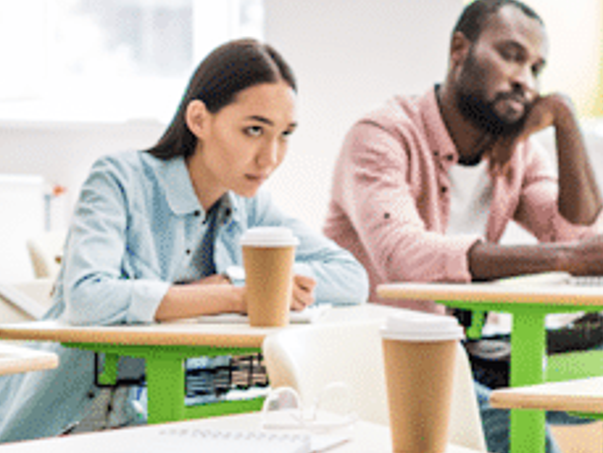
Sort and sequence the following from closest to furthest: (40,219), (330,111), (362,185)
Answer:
(362,185) → (330,111) → (40,219)

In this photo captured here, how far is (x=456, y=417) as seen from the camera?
2.29 m

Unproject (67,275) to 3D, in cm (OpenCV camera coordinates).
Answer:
(-38, 8, 294)

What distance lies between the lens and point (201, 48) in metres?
6.47

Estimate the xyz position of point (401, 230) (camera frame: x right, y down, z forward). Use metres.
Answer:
(0.20, 0.01, 3.51)

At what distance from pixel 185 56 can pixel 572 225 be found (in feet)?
9.68

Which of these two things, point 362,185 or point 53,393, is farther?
point 362,185

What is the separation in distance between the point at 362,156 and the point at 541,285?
57 centimetres

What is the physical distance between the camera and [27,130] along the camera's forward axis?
259 inches

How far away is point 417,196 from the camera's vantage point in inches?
146

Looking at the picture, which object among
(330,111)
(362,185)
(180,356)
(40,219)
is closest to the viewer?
(180,356)

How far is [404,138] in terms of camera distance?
3672 millimetres

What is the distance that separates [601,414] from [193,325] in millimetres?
972

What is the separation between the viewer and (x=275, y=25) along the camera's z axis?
5.25 m

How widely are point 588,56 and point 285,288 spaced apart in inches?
115

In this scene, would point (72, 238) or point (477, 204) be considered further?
point (477, 204)

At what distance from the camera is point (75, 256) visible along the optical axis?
2.95 m

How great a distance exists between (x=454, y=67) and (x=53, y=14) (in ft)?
10.8

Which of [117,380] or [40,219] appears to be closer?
[117,380]

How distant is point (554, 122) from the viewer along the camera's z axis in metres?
3.76

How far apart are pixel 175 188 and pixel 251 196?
0.14 meters

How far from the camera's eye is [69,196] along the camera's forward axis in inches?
254

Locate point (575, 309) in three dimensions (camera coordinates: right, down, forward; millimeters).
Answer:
(481, 146, 3166)
